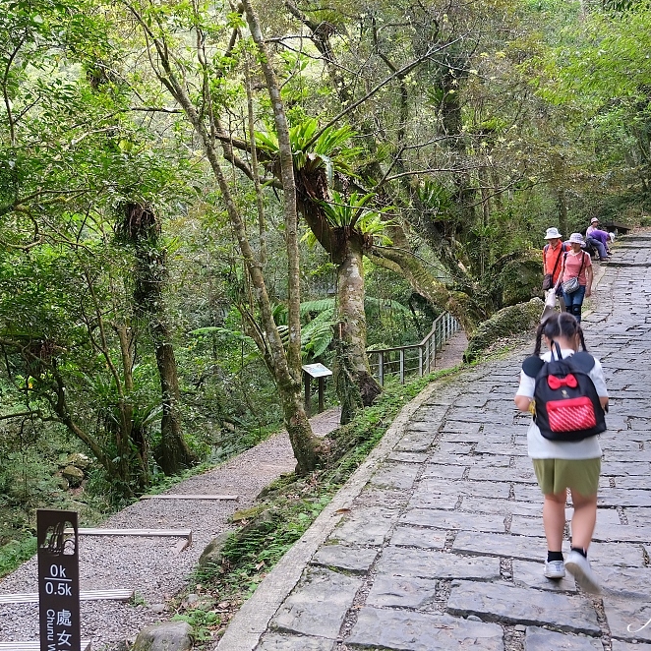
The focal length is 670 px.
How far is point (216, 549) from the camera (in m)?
5.285
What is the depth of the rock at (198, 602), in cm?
433.4
